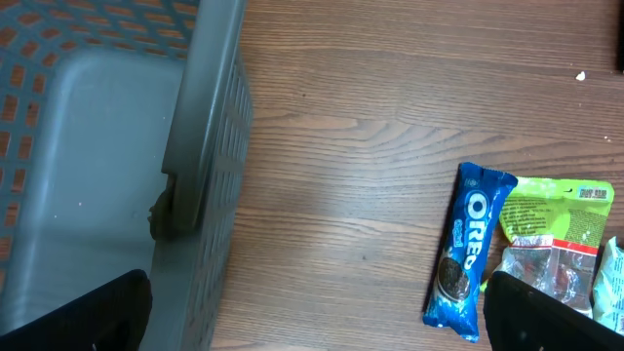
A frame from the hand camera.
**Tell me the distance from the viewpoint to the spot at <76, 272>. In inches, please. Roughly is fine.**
About 14 inches.

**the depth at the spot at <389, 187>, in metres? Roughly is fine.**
About 0.39 metres.

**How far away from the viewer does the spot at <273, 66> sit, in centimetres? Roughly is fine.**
About 40 centimetres.

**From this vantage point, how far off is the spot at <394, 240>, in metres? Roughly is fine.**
About 0.39 metres.

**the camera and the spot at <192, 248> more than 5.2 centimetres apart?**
Yes.

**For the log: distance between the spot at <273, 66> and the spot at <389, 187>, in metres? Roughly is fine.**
About 0.21 metres.

